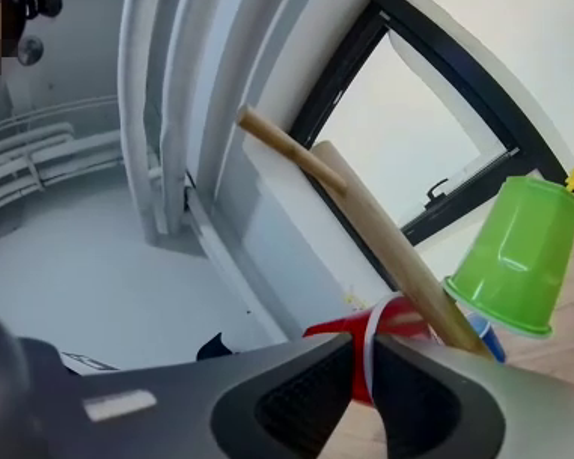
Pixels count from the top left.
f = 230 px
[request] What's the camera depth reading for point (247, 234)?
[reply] 1.62 m.
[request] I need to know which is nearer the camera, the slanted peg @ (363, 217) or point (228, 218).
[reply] The slanted peg @ (363, 217).
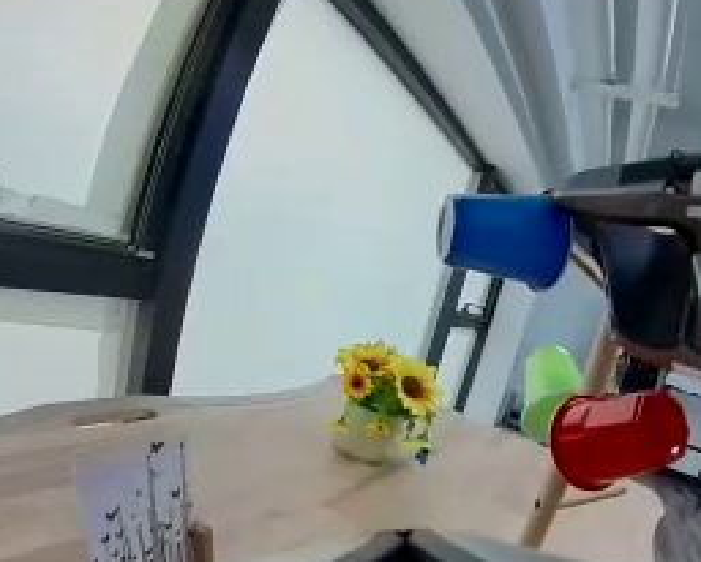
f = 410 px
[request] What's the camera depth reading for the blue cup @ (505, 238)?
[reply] 0.26 m.
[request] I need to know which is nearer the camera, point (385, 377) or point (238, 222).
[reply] Point (385, 377).
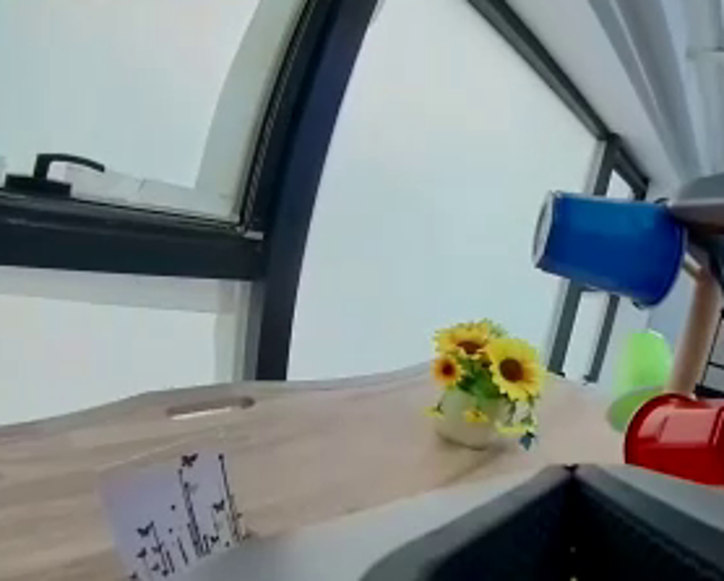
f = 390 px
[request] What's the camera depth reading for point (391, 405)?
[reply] 0.65 m.
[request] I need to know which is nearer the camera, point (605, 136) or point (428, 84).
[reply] Point (428, 84).
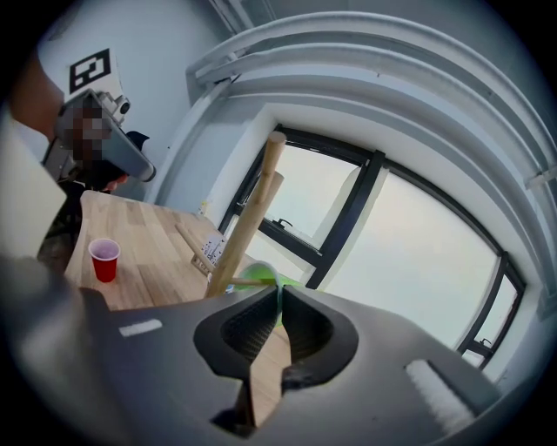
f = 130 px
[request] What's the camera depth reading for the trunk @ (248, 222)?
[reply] 0.12 m.
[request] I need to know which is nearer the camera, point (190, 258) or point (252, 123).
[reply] Point (190, 258).
